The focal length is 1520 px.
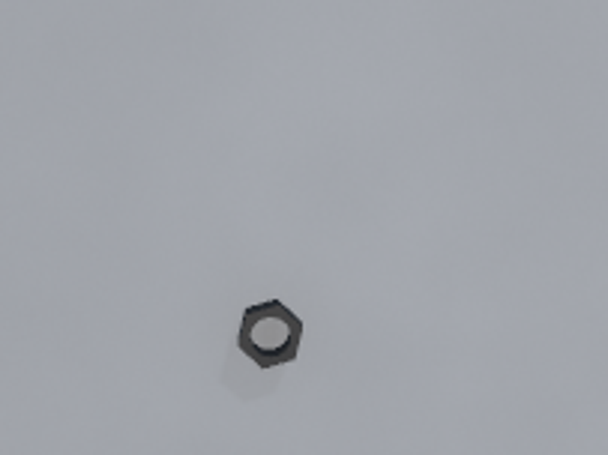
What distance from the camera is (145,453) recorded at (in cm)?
25.7

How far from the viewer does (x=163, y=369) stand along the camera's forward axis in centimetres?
25.4

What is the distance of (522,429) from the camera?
26.1 centimetres

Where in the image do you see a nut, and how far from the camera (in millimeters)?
(274, 354), 251 millimeters

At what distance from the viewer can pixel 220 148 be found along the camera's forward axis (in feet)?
0.81

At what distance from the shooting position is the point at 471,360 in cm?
25.8

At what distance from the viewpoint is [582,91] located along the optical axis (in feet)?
0.82

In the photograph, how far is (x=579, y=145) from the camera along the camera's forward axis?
25.3 cm
